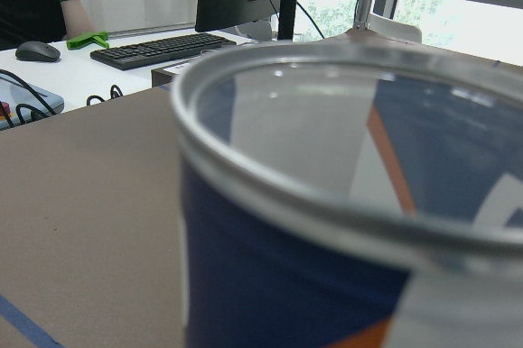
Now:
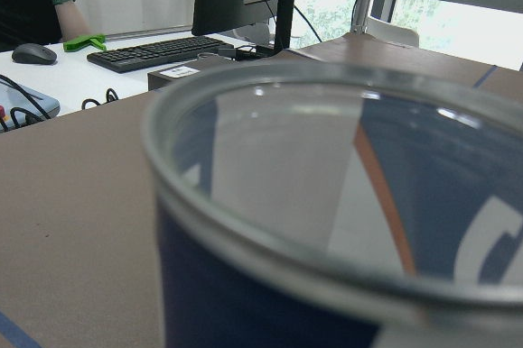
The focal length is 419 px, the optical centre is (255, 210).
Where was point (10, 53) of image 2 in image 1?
[13, 51]
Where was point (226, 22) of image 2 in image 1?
[228, 19]
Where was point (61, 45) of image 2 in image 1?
[65, 43]
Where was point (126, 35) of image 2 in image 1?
[129, 33]
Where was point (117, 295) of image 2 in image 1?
[126, 287]
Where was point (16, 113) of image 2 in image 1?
[22, 109]
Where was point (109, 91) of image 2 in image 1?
[114, 87]
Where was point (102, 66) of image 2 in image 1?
[105, 63]
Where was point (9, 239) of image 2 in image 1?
[18, 232]
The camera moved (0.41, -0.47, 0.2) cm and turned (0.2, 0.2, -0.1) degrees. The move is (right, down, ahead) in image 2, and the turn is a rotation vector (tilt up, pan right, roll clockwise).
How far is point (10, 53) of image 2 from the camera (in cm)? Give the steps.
Same point in image 1: (13, 51)
Lens distortion: small
With the camera's turn undone = (13, 51) rotated by (-0.2, -0.2, 0.1) degrees = (12, 52)
Parallax in x = 12 - 10 = 2 px, too small to triangulate
Depth by eye: about 110.4 cm
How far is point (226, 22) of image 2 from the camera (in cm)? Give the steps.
Same point in image 1: (228, 19)
Lens distortion: small
With the camera's turn undone = (228, 19) rotated by (-0.2, -0.2, 0.1) degrees = (227, 21)
Parallax in x = 227 - 226 = 1 px, too small to triangulate
Depth by eye: about 96.5 cm
